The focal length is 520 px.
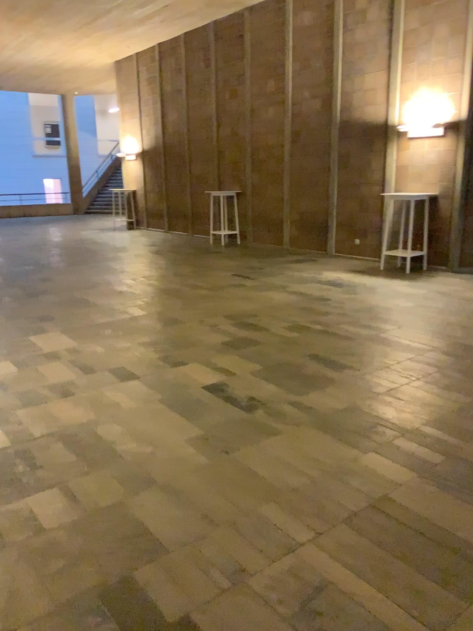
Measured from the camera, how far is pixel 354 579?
1.99 m

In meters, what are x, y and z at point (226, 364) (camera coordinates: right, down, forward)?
(-0.07, 0.45, 4.20)

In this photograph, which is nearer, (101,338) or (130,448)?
(130,448)

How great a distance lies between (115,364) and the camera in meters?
4.22

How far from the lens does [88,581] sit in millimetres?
1982

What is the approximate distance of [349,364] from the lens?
418 centimetres

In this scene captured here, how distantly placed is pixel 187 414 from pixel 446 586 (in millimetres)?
1826

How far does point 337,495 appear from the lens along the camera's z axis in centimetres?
250

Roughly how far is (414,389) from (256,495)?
5.59ft

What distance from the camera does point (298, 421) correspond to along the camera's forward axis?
3262 millimetres

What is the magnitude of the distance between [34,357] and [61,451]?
166 centimetres

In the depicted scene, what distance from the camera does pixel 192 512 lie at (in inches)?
93.9

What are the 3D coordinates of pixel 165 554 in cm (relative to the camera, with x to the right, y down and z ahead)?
(-28, 100, 212)

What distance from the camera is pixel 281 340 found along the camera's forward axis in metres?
4.76

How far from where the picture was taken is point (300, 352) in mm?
4461

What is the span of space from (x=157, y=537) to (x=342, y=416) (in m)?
1.52

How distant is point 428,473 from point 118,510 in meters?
1.56

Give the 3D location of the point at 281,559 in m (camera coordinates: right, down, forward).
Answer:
(0.18, 1.00, 2.09)

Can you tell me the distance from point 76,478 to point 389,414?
1.93m
